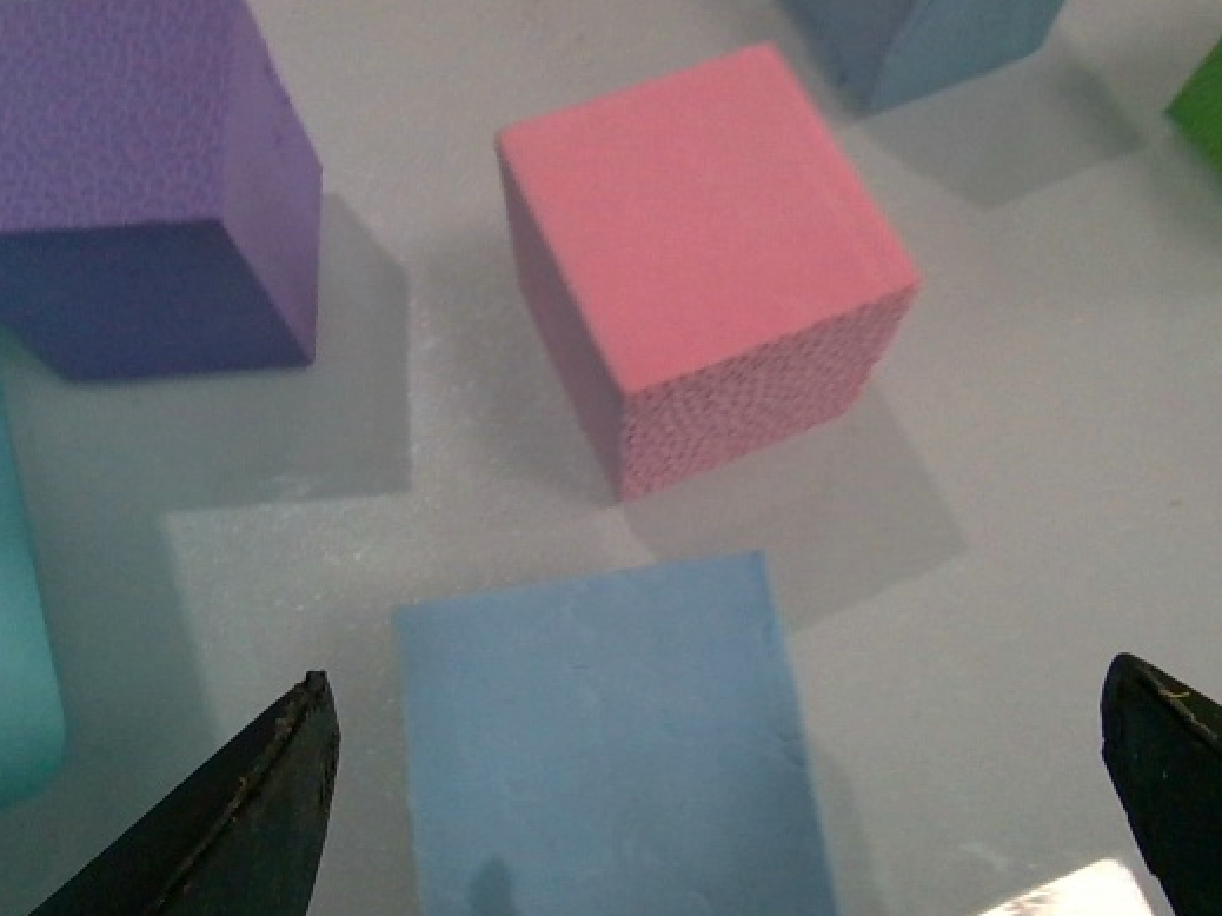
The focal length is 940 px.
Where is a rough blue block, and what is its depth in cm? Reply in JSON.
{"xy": [620, 832], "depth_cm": 13.4}
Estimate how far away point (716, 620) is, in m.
0.146
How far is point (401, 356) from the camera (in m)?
0.233
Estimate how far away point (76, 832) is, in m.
0.193
